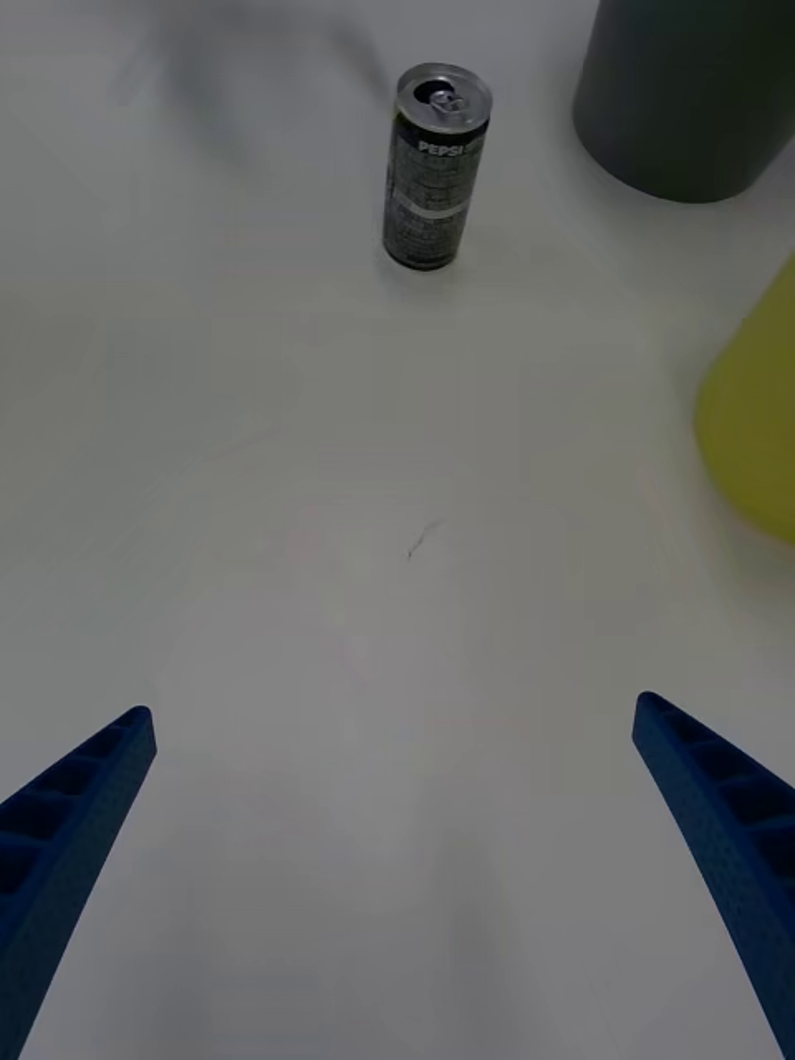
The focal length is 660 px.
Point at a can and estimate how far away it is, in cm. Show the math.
Position in the image: (434, 168)
Edges: (388, 161), (475, 173)
Apparent span = sqrt((475 - 388)^2 + (173 - 161)^2) = 88 px
Actual span: about 4.9 cm
Depth = focal length * actual span / apparent span = 660 * 4.9 / 88 = 36.8 cm
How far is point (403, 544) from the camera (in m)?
0.350
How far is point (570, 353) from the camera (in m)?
0.415
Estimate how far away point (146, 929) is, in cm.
26.8
